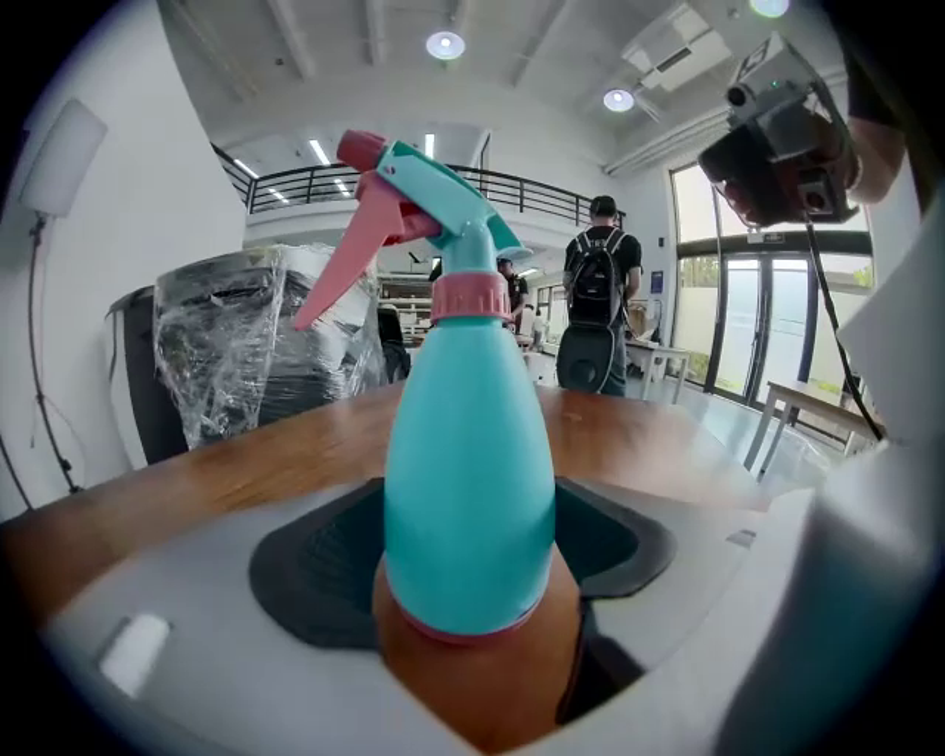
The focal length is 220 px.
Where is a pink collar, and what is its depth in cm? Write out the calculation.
Location: (470, 297)
Edges: (433, 298), (507, 295)
Span in pixels = sqrt((507 - 433)^2 + (298 - 295)^2) = 74 px
Physical span: about 2.5 cm
Depth = focal length * physical span / span in pixels = 220 * 2.5 / 74 = 7.4 cm
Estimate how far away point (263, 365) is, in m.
0.271
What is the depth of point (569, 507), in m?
0.063
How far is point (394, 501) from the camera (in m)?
0.063
